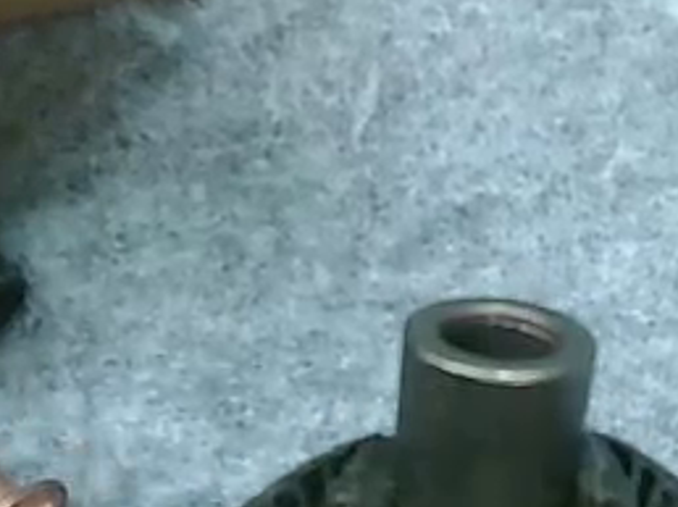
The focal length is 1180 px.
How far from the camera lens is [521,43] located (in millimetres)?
171

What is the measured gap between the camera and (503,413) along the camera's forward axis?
0.10 metres

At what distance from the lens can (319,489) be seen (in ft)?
0.38

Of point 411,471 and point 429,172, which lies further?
point 429,172

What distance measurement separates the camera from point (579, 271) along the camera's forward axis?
168 mm

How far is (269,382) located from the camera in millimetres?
181

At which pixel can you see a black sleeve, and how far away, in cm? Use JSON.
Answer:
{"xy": [492, 432], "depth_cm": 10.2}

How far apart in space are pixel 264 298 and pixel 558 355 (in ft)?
0.27

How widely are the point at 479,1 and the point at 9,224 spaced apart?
3.14 inches

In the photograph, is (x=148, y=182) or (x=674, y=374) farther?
(x=148, y=182)

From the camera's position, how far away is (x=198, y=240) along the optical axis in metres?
0.18

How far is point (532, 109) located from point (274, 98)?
39mm

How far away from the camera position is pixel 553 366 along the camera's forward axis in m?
0.10

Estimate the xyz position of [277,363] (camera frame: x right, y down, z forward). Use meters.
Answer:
(-0.009, 0.016, 0.180)

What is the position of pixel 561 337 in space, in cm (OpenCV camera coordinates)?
(2.1, 0.8, 11.0)

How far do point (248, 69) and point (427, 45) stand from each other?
28 millimetres

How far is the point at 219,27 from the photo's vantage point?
0.606ft

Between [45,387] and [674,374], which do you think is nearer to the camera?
[674,374]
